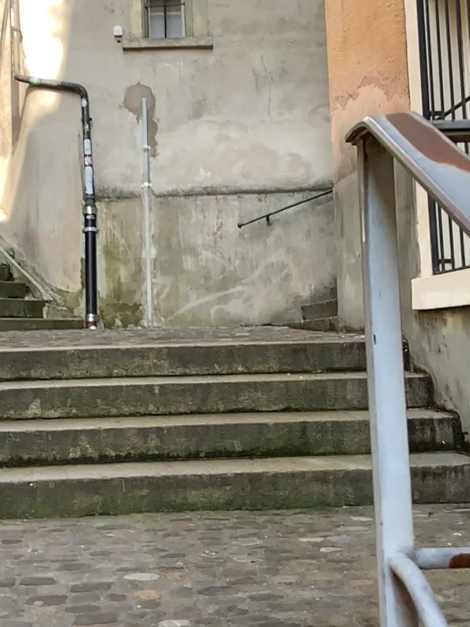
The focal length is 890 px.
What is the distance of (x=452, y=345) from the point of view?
3.92 m

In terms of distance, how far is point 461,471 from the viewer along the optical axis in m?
3.71

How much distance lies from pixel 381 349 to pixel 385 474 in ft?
0.42

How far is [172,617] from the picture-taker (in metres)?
2.22

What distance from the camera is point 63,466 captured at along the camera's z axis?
370 cm

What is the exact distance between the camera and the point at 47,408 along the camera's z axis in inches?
161

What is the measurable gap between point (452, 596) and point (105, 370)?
7.80ft

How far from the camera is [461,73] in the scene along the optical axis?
13.5 feet

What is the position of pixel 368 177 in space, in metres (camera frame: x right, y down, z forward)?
(0.14, -0.14, 0.92)

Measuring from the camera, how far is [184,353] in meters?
4.51

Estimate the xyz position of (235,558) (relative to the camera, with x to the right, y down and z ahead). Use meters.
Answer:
(0.00, 0.73, 2.74)

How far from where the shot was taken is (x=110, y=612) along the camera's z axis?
2.26 metres

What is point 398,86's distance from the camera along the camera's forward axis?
4688 mm

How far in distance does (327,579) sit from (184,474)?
1.20m

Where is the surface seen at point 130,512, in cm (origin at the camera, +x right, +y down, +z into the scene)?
(-39, 73, 337)
